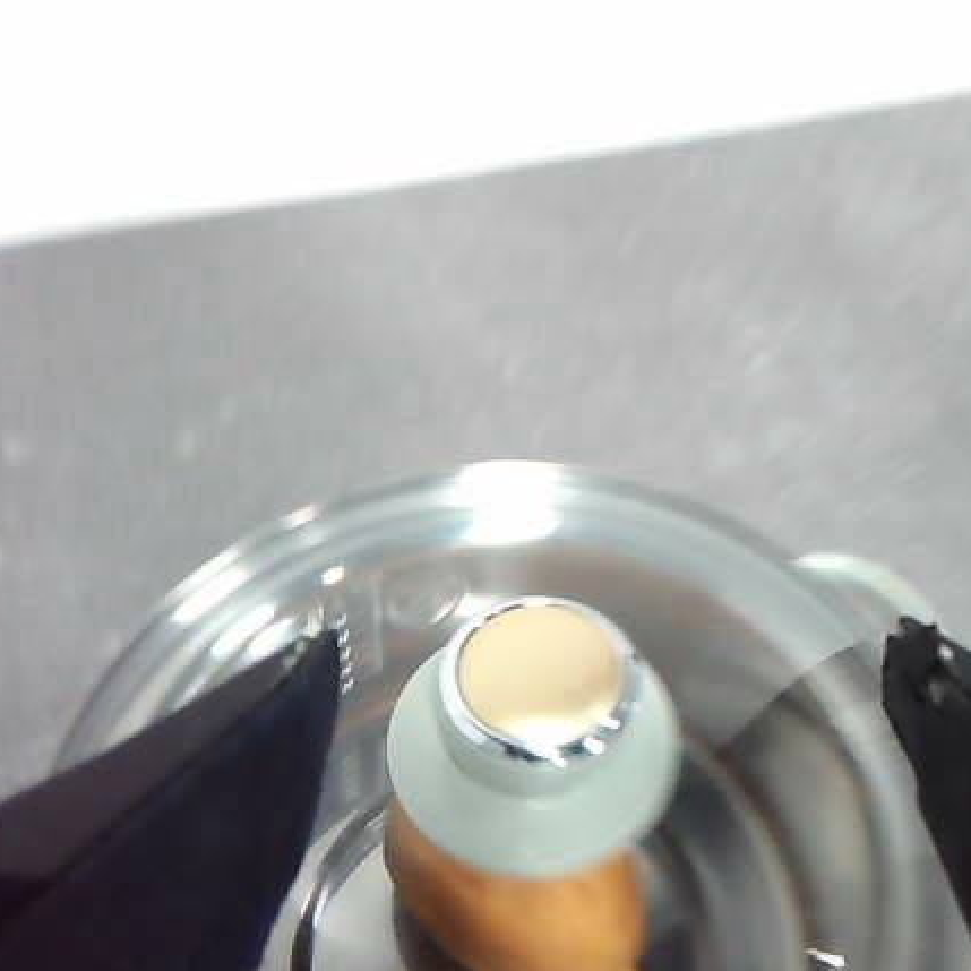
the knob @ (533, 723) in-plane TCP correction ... Left by 1.8 cm, down by 6.4 cm.
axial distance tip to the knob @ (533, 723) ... 7.6 cm.
